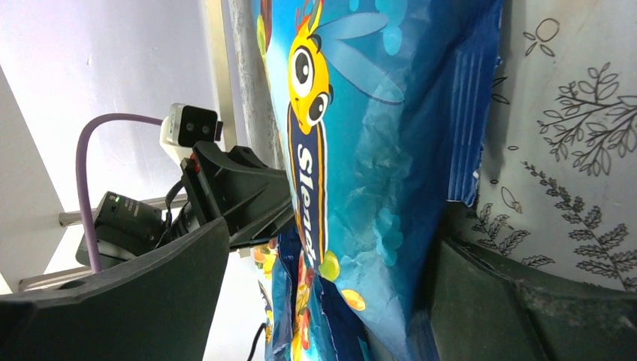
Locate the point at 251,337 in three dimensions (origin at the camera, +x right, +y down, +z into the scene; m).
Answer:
(-0.186, 0.404, 0.853)

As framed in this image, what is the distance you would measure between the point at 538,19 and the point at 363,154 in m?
0.059

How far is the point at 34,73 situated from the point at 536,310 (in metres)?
0.811

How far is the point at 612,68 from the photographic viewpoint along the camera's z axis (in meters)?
0.072

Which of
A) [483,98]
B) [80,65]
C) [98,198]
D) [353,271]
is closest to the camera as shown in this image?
[483,98]

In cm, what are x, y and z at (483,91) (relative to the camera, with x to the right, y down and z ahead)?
(4.5, -2.6, 9.0)

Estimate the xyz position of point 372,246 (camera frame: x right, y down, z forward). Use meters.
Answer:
(0.017, 0.021, 0.109)

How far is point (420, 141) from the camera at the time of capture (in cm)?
9.5

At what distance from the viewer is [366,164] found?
4.02 inches

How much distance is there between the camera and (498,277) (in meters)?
0.079

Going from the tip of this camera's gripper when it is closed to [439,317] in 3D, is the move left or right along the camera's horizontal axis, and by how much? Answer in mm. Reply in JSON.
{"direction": "right", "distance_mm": 43}

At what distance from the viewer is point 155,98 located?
666mm

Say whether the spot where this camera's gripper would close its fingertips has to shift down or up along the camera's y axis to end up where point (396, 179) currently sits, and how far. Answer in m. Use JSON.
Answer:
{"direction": "up", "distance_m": 0.020}

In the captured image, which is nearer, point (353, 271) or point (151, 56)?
point (353, 271)

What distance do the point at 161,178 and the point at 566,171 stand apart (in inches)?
29.38

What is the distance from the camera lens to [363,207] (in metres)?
0.107

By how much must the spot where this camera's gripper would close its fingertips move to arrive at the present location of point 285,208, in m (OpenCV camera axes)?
(-0.027, 0.001, 0.107)

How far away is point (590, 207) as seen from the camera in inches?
3.16

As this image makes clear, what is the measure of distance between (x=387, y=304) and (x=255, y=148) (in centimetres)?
53.4

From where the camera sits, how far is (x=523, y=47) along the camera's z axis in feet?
0.295

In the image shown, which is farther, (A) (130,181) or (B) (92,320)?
(A) (130,181)

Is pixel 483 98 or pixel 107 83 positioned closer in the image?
pixel 483 98

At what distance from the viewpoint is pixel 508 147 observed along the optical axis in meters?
0.100

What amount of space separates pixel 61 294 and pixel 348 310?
198 millimetres

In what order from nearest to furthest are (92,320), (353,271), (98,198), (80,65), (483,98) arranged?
(92,320)
(483,98)
(353,271)
(80,65)
(98,198)

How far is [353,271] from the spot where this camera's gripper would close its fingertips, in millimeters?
38

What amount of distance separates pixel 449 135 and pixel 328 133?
0.123ft
